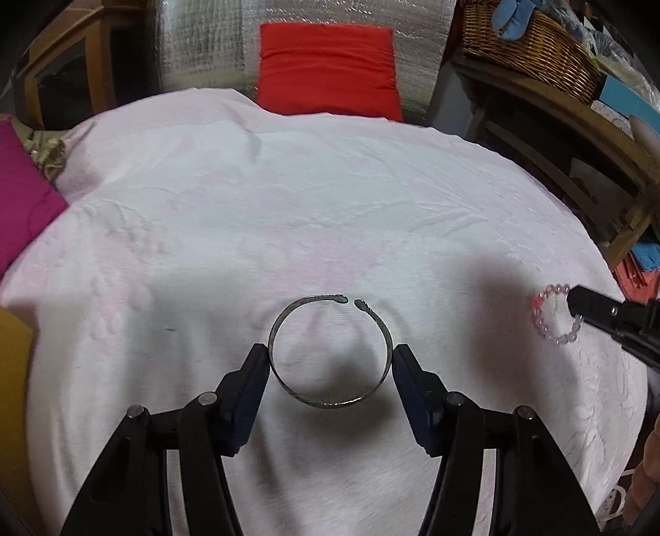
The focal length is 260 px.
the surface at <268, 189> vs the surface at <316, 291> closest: The surface at <316, 291>
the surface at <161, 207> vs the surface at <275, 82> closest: The surface at <161, 207>
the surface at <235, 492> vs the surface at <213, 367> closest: The surface at <235, 492>
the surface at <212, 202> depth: 8.9 inches
